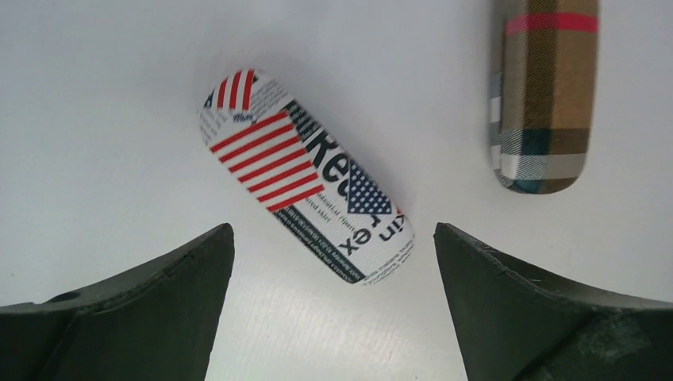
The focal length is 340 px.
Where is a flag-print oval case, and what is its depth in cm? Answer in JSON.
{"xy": [274, 147], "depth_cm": 19.7}
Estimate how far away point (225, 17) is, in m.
0.22
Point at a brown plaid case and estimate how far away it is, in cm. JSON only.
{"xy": [545, 29], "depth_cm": 20.5}
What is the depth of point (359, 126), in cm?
23.8
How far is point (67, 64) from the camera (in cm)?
21.3
